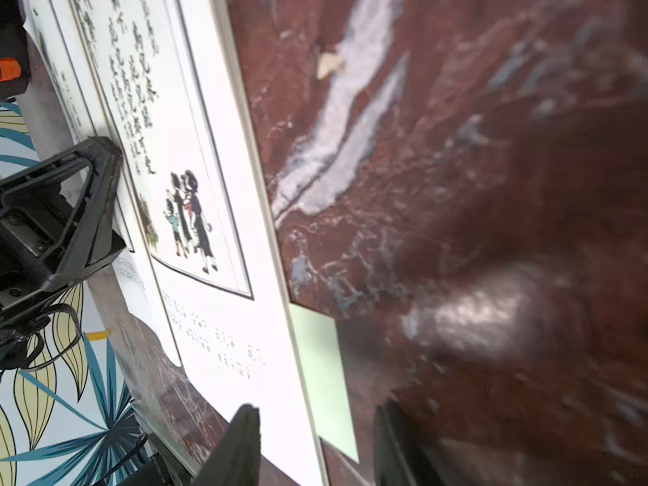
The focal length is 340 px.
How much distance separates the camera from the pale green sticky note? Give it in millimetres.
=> 116mm.
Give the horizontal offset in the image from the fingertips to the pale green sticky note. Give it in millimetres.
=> Should be 2mm to the right.
